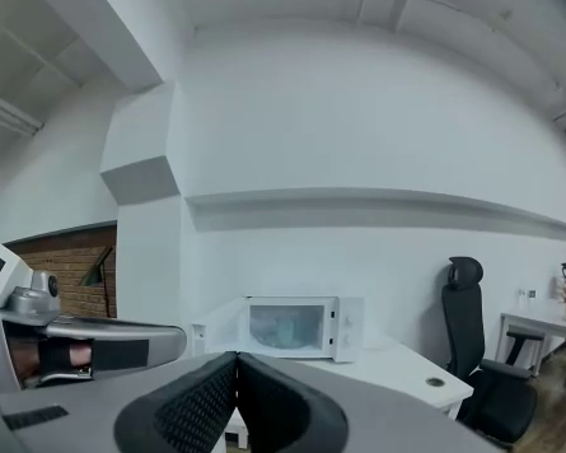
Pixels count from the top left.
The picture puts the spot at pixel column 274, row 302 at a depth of 25.7 in.
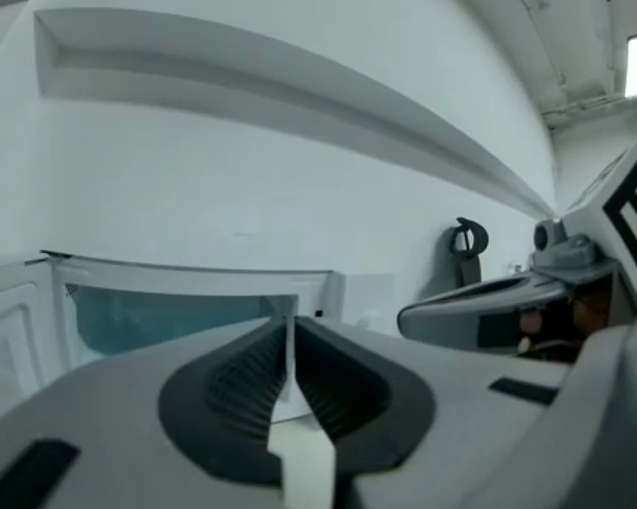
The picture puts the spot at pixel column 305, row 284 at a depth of 11.2 in.
